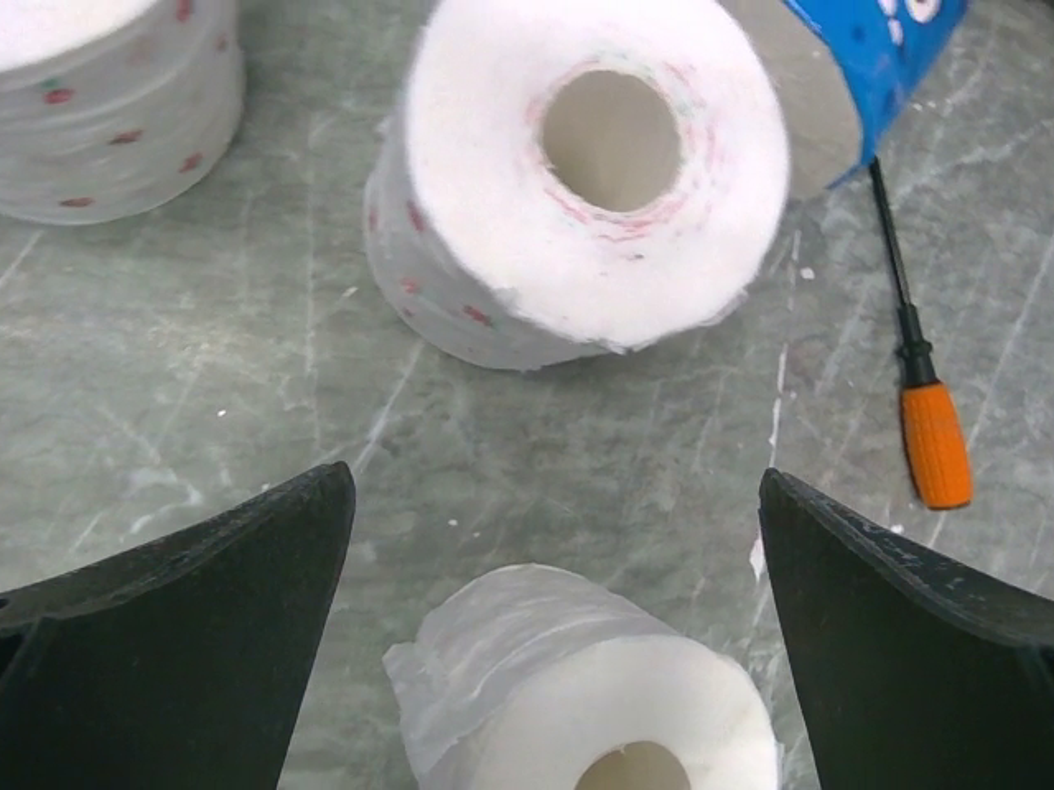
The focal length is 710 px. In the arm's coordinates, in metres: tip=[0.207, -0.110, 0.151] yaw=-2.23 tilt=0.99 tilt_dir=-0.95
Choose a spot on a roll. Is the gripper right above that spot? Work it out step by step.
Roll: pixel (578, 181)
Going straight down, the gripper lands at: (422, 456)
Error right in the image: about 0.019 m
Error up in the image: about 0.078 m
Image right, in the arm's axes = (cos(yaw), sin(yaw)) = (cos(-2.23), sin(-2.23)) = (-0.612, -0.790)
Image up, in the arm's axes = (-sin(yaw), cos(yaw)) = (0.790, -0.612)
Move = error right * image right + error up * image up = 0.019 * (-0.612, -0.790) + 0.078 * (0.790, -0.612) = (0.050, -0.063) m
Goal = tip + move = (0.207, -0.110) + (0.050, -0.063) = (0.257, -0.173) m
Distance to move = sqrt(0.050^2 + (-0.063)^2) = 0.080 m
Lined up (within 0.02 m)? 0.080 >= 0.02, so no
